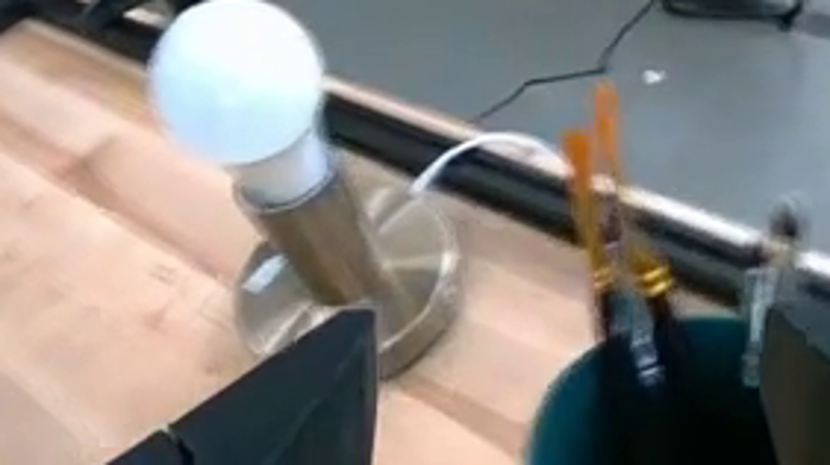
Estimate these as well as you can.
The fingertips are 0.217 metres off the table.
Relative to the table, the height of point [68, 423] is 0.000 metres.
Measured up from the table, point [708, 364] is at 0.098 metres.
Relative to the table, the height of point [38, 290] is 0.000 metres.
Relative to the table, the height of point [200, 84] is 0.138 metres.
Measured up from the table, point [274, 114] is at 0.123 metres.
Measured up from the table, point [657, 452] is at 0.081 metres.
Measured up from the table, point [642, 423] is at 0.088 metres.
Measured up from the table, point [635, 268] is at 0.127 metres.
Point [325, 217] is 0.066 metres above the table.
